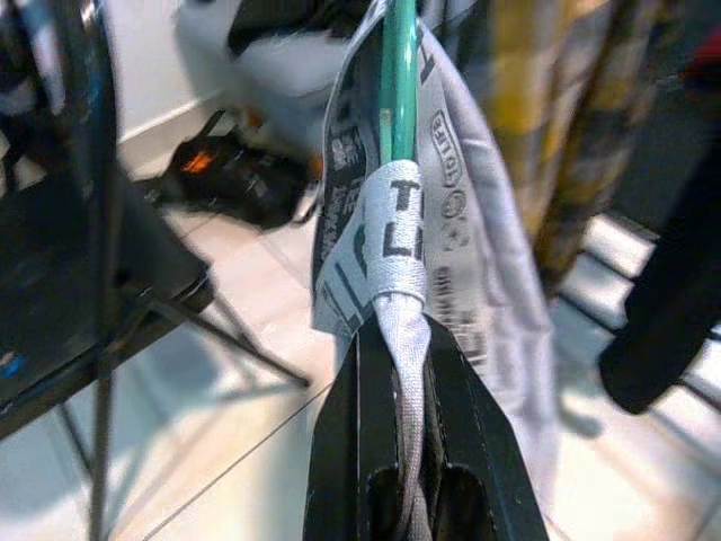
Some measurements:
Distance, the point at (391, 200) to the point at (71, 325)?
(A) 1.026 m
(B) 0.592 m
(B)

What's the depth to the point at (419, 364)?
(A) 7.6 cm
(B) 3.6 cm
(A)

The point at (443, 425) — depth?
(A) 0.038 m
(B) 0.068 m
(B)

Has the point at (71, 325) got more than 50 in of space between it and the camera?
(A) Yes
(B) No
(B)

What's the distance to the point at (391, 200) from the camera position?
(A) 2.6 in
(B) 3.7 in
(B)

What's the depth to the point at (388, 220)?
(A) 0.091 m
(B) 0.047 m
(A)

